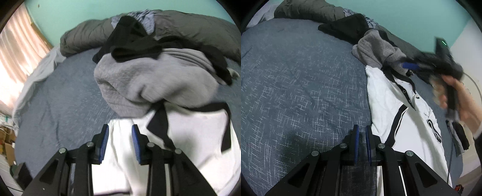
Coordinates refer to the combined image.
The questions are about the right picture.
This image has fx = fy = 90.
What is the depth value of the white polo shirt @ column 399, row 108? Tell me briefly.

Somewhere near 0.261 meters.

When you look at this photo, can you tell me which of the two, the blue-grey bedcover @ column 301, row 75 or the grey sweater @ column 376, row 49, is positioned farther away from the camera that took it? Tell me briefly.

Probably the grey sweater.

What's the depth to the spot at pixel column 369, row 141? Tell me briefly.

Estimated at 0.100 meters.

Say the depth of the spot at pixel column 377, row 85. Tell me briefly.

The spot at pixel column 377, row 85 sits about 0.273 meters away.

